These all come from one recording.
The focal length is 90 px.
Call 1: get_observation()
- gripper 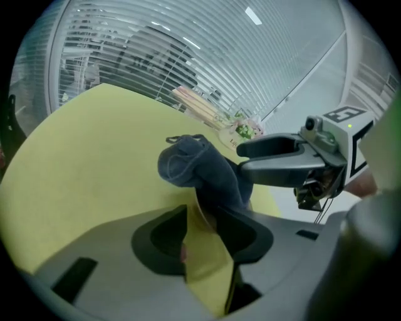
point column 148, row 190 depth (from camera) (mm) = 116
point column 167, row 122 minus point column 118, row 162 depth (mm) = 141
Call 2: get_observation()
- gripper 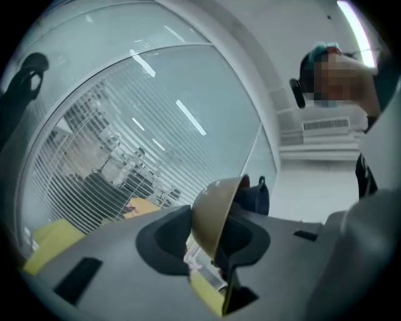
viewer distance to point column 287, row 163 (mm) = 1474
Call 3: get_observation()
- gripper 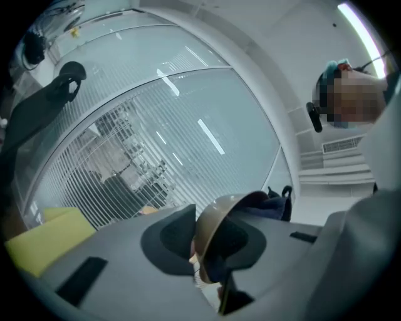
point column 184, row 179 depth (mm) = 455
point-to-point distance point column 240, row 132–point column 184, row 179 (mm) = 522
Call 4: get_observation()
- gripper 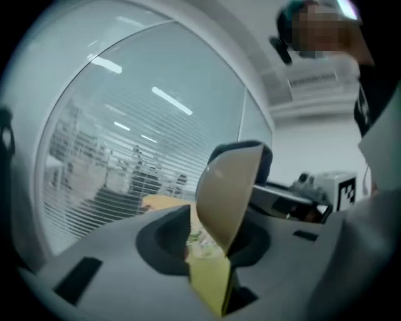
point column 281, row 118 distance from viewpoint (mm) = 1423
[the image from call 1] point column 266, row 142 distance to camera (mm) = 135
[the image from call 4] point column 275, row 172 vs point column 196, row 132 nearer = point column 196, row 132
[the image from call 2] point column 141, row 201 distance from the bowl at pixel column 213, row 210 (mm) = 411
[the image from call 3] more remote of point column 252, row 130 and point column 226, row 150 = point column 252, row 130
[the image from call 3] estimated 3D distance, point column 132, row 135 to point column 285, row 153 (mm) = 1517
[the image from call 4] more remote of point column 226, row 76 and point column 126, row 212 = point column 226, row 76
